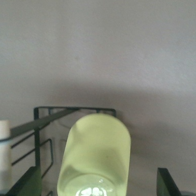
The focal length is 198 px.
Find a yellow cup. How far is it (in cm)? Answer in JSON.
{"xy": [94, 166], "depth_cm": 15.6}
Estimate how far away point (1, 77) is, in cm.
32.5
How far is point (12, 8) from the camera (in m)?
0.311
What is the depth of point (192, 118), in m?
0.289
